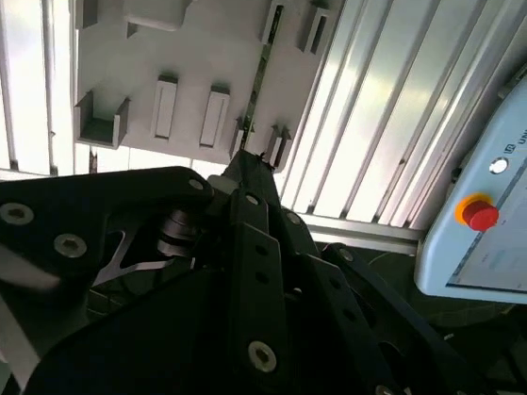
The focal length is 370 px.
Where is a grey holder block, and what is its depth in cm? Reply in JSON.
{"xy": [96, 131], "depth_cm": 33.3}
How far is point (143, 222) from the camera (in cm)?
10.0
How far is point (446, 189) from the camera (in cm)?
40.9
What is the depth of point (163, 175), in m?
0.108
